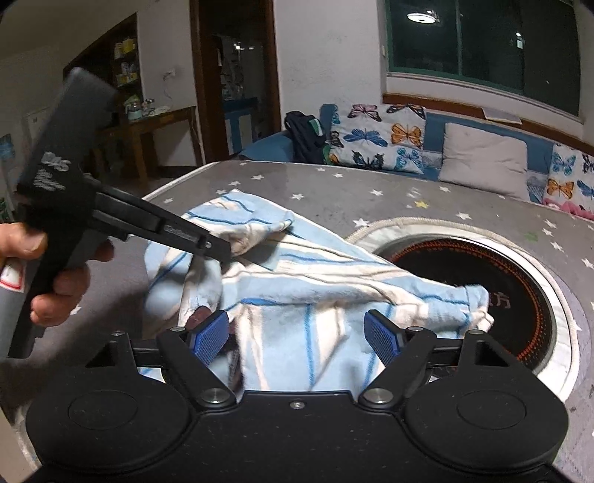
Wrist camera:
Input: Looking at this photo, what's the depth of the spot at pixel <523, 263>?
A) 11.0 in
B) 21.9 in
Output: A)
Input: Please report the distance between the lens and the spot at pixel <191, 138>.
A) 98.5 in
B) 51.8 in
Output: A)
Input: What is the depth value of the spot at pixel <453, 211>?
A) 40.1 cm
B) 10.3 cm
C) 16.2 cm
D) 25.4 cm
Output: A)
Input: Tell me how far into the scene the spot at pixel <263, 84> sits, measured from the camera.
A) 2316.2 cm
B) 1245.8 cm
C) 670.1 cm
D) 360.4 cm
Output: D)
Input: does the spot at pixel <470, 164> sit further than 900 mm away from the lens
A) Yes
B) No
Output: A)
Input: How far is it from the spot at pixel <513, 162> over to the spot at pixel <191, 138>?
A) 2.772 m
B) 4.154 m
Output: A)
